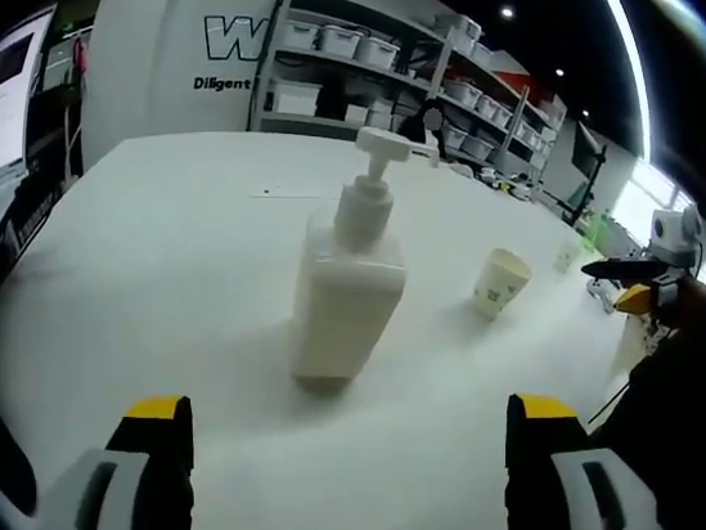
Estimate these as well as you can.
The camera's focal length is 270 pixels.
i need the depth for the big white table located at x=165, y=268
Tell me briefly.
It's roughly 28 centimeters from the lens.
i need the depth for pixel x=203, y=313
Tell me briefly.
It's roughly 25 centimeters from the lens.
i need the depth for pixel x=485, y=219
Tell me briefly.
It's roughly 79 centimeters from the lens.
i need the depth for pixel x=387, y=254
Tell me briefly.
It's roughly 17 centimeters from the lens.
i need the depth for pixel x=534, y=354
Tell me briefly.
It's roughly 33 centimeters from the lens.
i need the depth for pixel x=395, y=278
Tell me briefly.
It's roughly 16 centimeters from the lens.
